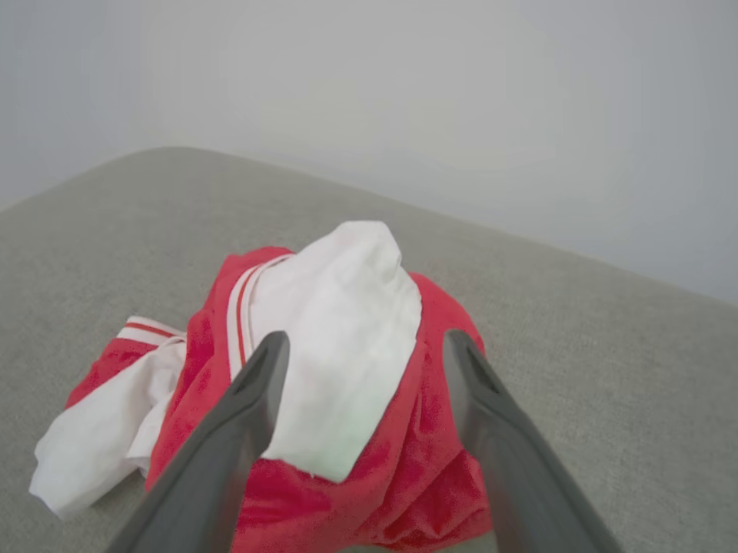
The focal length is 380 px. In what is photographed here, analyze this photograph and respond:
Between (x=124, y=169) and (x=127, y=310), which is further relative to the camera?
(x=124, y=169)

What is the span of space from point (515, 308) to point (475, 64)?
30.1 centimetres

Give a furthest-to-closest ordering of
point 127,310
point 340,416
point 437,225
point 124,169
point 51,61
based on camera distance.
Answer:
point 51,61, point 124,169, point 437,225, point 127,310, point 340,416

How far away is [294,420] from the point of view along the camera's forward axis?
140 millimetres

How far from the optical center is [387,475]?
0.14 m

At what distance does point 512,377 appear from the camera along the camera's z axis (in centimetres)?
23.3

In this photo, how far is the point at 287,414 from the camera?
0.463ft

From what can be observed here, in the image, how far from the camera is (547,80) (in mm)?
402

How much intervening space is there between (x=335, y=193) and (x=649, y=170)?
335 mm

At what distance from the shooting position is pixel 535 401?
8.72 inches

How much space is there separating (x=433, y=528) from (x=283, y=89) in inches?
23.33

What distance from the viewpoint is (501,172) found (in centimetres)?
48.9

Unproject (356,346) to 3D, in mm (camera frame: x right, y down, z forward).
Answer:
(-5, 29, 157)

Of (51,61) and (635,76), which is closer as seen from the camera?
(635,76)

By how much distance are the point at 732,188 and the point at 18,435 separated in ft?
2.04

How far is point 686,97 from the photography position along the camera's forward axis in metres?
0.35

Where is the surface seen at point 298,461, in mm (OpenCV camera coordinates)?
(-26, 67, 137)
